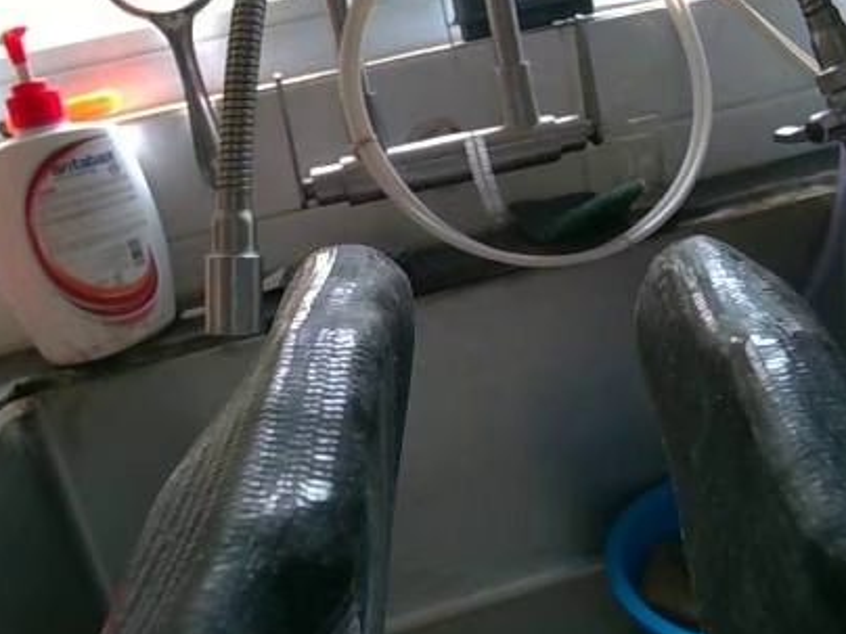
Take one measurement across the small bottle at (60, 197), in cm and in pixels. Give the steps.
Physical size ≈ 19.0 cm
Edge pixels: (5, 31), (113, 353)
Apparent size = sqrt((113 - 5)^2 + (353 - 31)^2) = 340 px
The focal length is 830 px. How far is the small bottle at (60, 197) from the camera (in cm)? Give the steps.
Depth = focal length * physical size / apparent size = 830 * 19.0 / 340 = 46.4 cm
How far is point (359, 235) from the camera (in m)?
0.524
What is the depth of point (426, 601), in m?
0.543
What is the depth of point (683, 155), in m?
0.550
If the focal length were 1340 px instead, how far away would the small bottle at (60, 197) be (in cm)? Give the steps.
Depth = focal length * physical size / apparent size = 1340 * 19.0 / 340 = 74.9 cm
